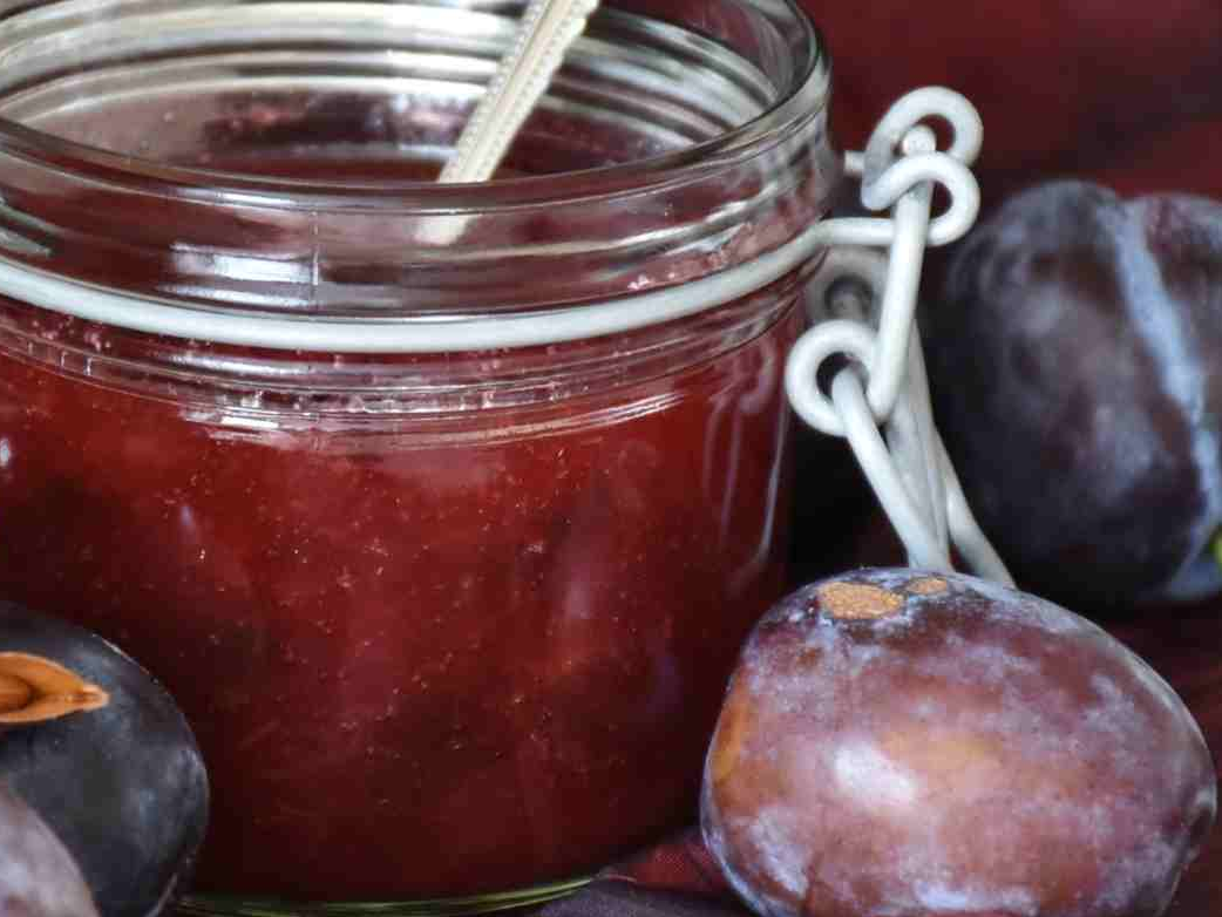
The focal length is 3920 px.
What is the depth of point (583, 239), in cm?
33.2
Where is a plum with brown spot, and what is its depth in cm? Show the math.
Location: (951, 762)
Endpoints: (718, 734), (1213, 792)
Apparent size = sqrt((1213 - 718)^2 + (792 - 734)^2) = 498 px
Physical size ≈ 4.2 cm
Distance from the camera = focal length * physical size / apparent size = 3920 * 4.2 / 498 = 33.1 cm
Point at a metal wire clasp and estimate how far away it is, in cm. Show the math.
Location: (893, 344)
Endpoints: (893, 106), (916, 565)
Apparent size = sqrt((916 - 893)^2 + (565 - 106)^2) = 460 px
Physical size ≈ 4.2 cm
Distance from the camera = focal length * physical size / apparent size = 3920 * 4.2 / 460 = 35.8 cm
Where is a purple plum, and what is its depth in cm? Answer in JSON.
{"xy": [1142, 396], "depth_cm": 39.2}
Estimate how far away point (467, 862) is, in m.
0.356
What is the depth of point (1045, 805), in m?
0.330
